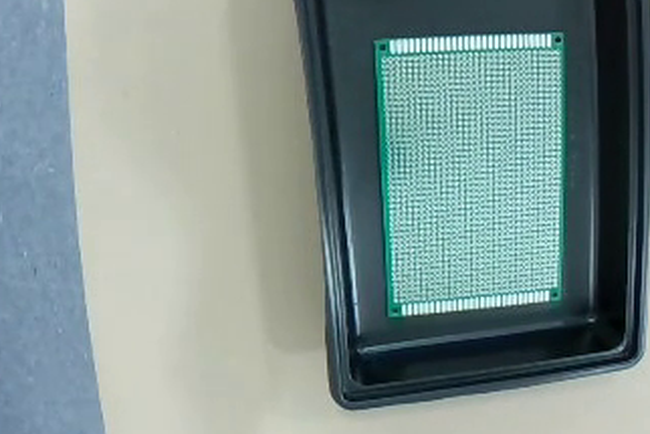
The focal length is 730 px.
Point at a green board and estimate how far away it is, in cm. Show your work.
Pixel: (471, 105)
Edge pixels: (469, 37), (482, 307)
Size in the image = √((482 - 469)² + (307 - 37)²) = 270 px
True size ≈ 11.8 cm
Distance from the camera = focal length · true size / size in the image = 730 · 11.8 / 270 = 31.9 cm
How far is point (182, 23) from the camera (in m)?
0.277
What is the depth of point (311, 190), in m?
0.301
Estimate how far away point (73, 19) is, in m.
0.273
